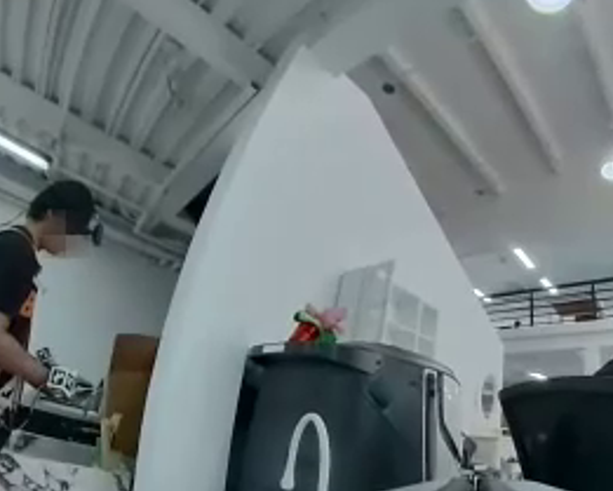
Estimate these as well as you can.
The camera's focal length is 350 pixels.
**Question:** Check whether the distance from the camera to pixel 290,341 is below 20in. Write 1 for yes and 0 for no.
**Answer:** 0

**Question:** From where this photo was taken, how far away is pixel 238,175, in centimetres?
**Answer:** 144.4cm

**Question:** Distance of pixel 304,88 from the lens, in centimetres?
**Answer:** 173.8cm

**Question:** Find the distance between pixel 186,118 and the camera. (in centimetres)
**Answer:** 287.3cm

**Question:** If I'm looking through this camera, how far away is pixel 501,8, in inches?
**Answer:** 179.6in

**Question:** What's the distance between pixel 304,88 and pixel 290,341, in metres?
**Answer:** 1.218m

